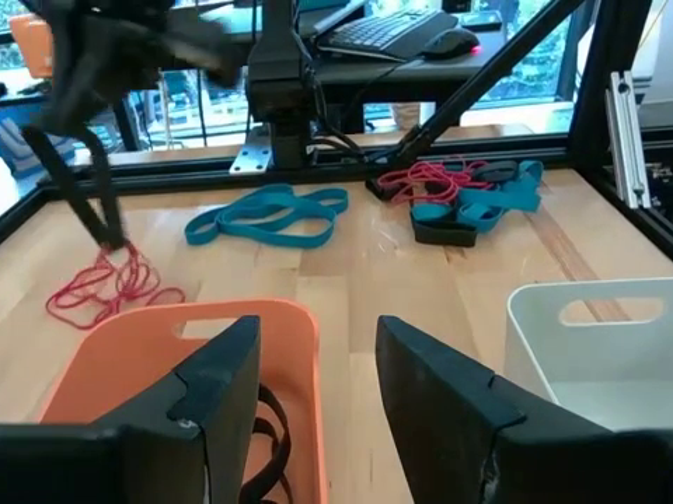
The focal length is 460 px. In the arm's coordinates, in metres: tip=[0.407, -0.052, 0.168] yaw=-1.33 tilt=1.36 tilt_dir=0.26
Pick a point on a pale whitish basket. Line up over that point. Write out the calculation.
Pale whitish basket: at (633, 373)
Where the gripper would land: below the picture
Error right in the picture ≈ 0.199 m
Error up in the picture ≈ 0.122 m
Picture right, in the arm's axes = (cos(yaw), sin(yaw)) = (cos(-1.33), sin(-1.33)) = (0.238, -0.971)
Picture up, in the arm's axes = (-sin(yaw), cos(yaw)) = (0.971, 0.238)
Move = error right × picture right + error up × picture up = 0.199 × (0.238, -0.971) + 0.122 × (0.971, 0.238) = (0.166, -0.164) m
Goal = tip + move = (0.407, -0.052) + (0.166, -0.164) = (0.573, -0.216) m
Length of the move = √(0.166² + (-0.164)²) = 0.233 m
Lined up before moving (within 0.02 m)? 0.233 ≥ 0.02, so no
